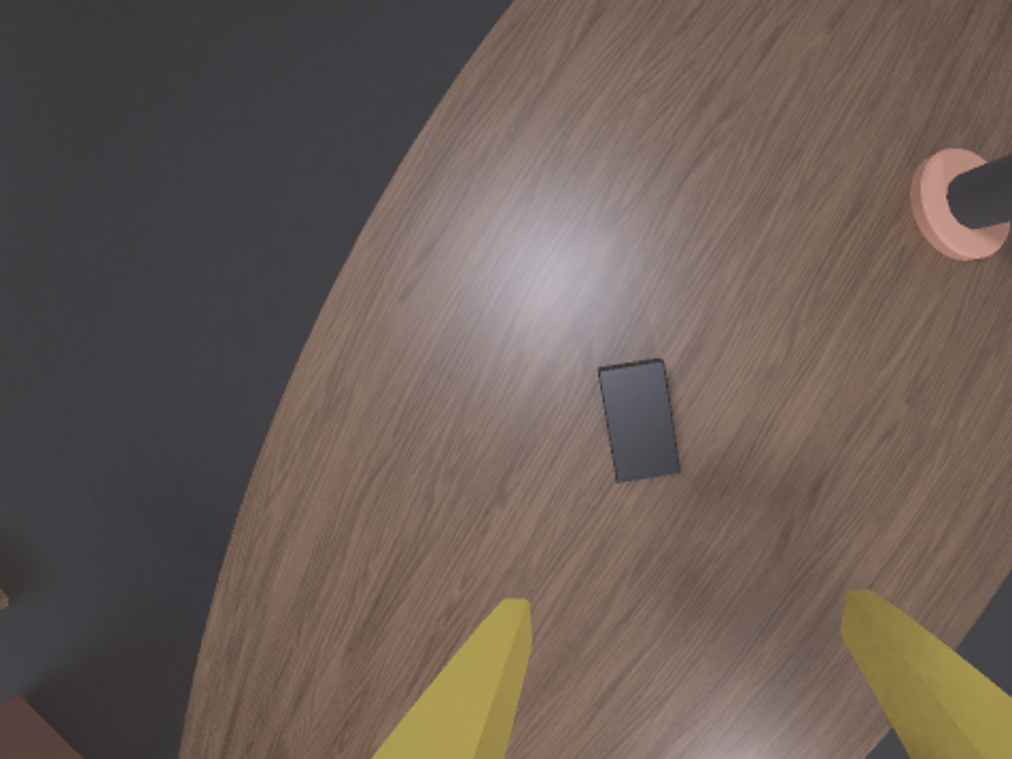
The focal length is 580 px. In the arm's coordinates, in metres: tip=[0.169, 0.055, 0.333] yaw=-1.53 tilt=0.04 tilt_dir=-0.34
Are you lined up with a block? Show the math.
Block: at (639, 420)
Spot straight below the gripper: (636, 424)
Gap right in the image ≈ 0.002 m
Gap up in the image ≈ 0.002 m
Image right, in the arm's axes = (cos(yaw), sin(yaw)) = (cos(-1.53), sin(-1.53)) = (0.041, -0.999)
Image up, in the arm's axes = (-sin(yaw), cos(yaw)) = (0.999, 0.041)
Move = gap right × image right + gap up × image up = 0.002 × (0.041, -0.999) + 0.002 × (0.999, 0.041) = (0.002, -0.002) m
Goal = tip + move = (0.169, 0.055) + (0.002, -0.002) = (0.171, 0.053) m
Distance to move = √(0.002² + (-0.002)²) = 0.003 m
Lined up (within 0.02 m)? 0.003 < 0.02, so yes
